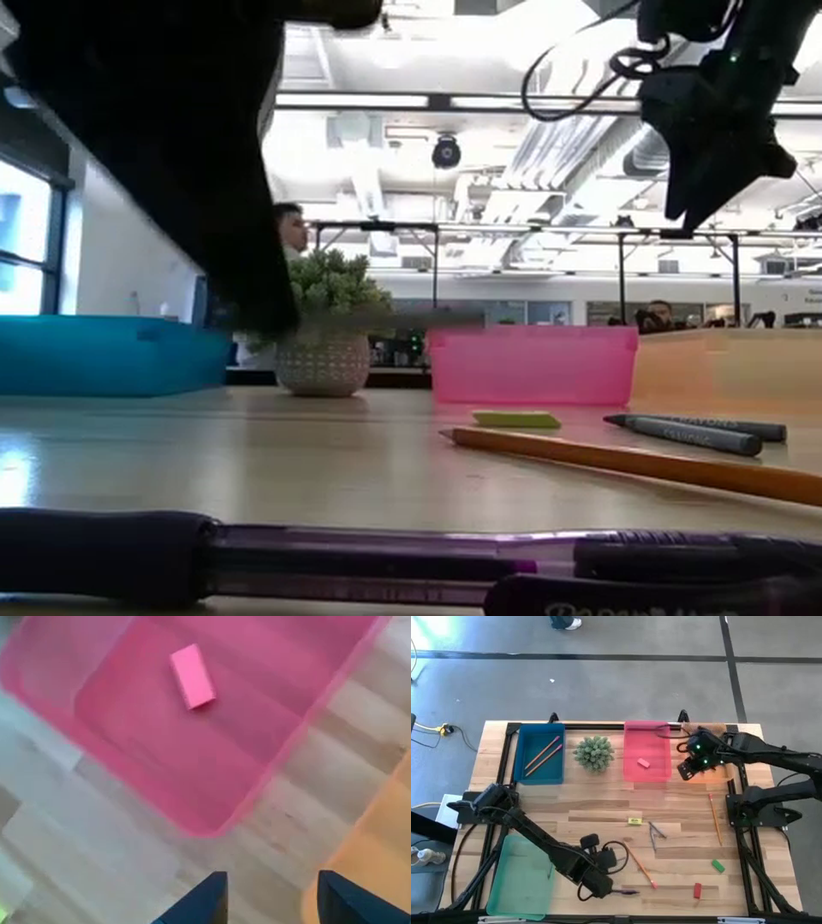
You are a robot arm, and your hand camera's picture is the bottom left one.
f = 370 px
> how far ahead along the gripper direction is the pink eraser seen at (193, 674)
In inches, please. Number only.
8.2
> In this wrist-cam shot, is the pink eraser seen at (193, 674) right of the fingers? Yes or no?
No
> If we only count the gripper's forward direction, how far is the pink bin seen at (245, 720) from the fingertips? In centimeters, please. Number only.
19.7
